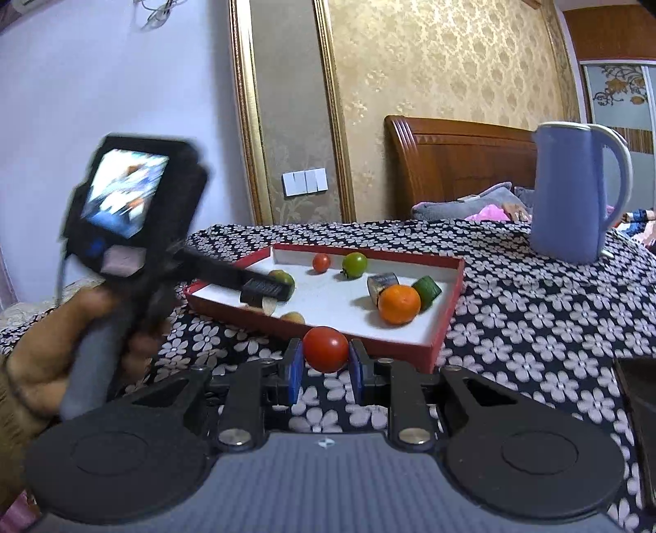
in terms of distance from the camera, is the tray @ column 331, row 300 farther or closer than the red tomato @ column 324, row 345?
farther
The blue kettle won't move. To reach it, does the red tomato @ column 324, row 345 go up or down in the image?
up
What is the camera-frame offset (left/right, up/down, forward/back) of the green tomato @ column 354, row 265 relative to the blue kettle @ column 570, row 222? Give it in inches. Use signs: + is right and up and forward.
(-14.1, -2.8, 1.8)
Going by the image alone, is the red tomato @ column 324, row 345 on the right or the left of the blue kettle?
left
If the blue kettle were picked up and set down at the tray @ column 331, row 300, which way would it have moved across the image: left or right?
left
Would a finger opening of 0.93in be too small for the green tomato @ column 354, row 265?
Yes
